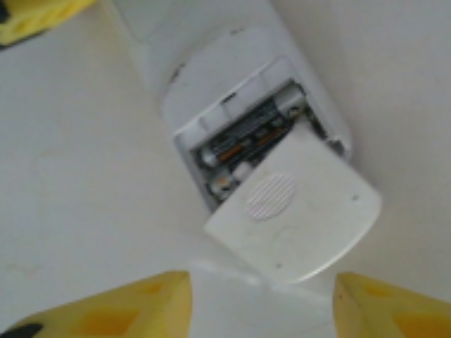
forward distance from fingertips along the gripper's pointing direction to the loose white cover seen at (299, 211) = 2 cm.
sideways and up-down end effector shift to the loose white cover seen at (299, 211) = Right 1 cm, up 1 cm.
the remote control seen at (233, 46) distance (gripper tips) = 7 cm.
